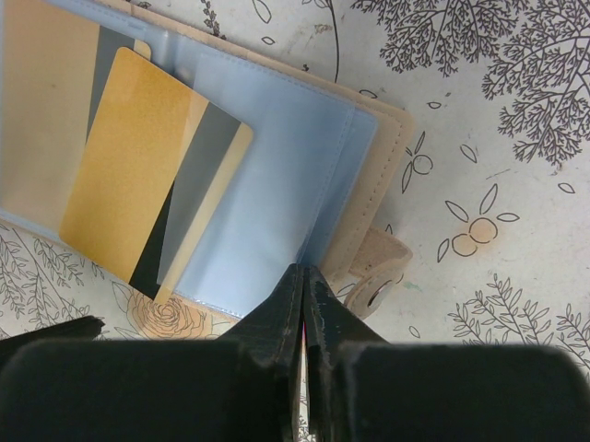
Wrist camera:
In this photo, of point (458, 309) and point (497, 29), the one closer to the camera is point (497, 29).
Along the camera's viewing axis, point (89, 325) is 16.4 centimeters out.
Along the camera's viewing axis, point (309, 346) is 7.4 centimeters out.
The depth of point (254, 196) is 14.2 centimeters.
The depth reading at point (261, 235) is 14.7 centimeters.
